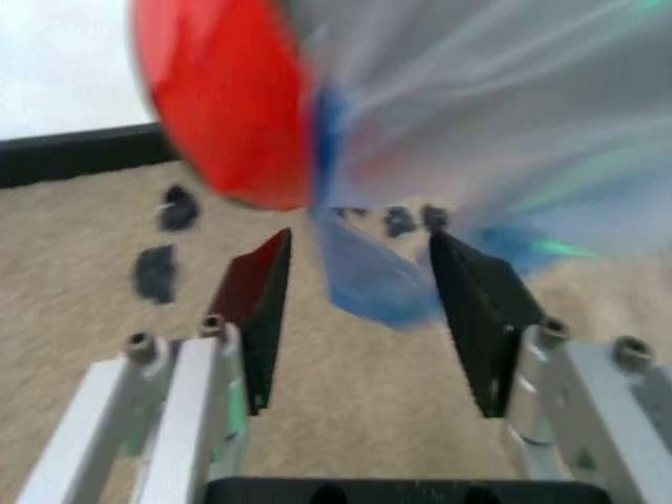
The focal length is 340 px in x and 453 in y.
(1) Distance of the spot at pixel (x=20, y=368) from the lens? Use cm.
Solution: About 32.9 cm.
(2) For the spot at pixel (x=133, y=233) and the spot at pixel (x=64, y=82), which is farther from the camera?
Solution: The spot at pixel (x=133, y=233).
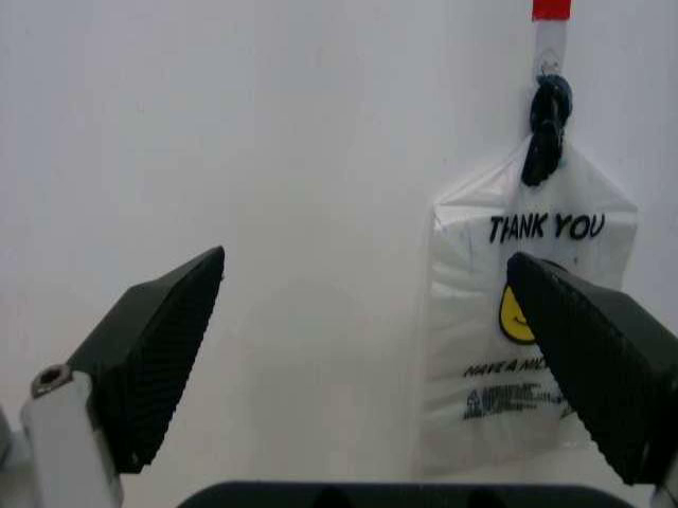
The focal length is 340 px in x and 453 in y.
(3) Distance of the spot at pixel (x=557, y=215) from the lens? Use cm.
Solution: About 45.4 cm.
(4) For the spot at pixel (x=136, y=207) and the spot at pixel (x=203, y=438), which is farther from the camera?
Solution: The spot at pixel (x=203, y=438).
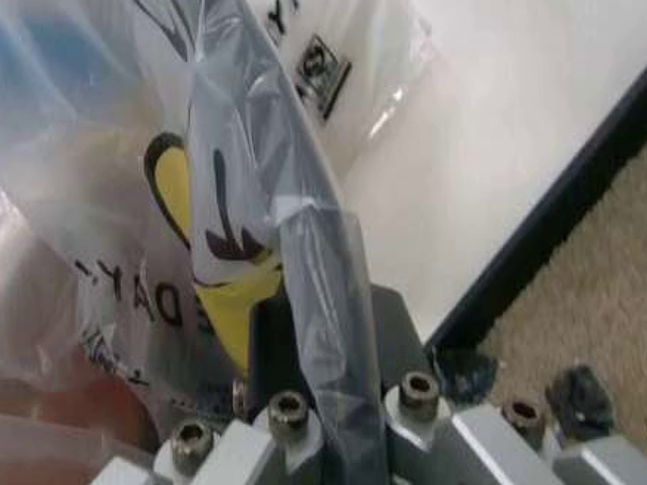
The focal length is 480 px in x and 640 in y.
(5) Distance of the spot at pixel (x=435, y=78) from the lens? Use cm.
Solution: About 41.0 cm.
(6) For the spot at pixel (x=627, y=342) and the spot at pixel (x=406, y=394), which is farther from the camera?
Solution: The spot at pixel (x=627, y=342).
